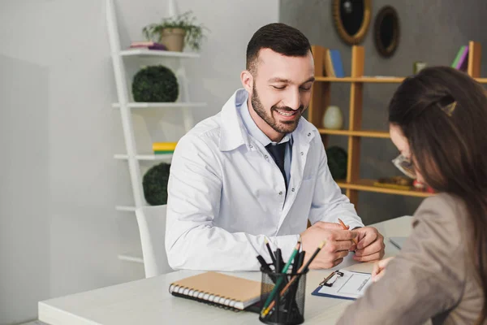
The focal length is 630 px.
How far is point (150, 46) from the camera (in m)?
3.303
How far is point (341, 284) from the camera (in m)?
1.467
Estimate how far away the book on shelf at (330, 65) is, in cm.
430.7
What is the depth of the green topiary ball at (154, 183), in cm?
334.0
